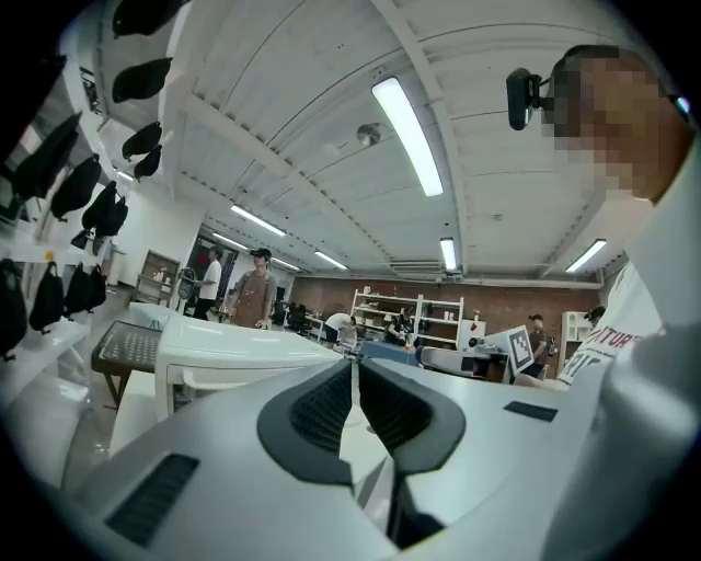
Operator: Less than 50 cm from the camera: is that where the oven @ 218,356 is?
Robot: Yes.
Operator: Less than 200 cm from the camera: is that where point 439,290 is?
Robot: No.
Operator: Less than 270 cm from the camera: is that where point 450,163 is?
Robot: Yes.
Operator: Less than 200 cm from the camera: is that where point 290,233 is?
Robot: No.
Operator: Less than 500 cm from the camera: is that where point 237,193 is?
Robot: Yes.
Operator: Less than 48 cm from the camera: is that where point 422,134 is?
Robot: No.
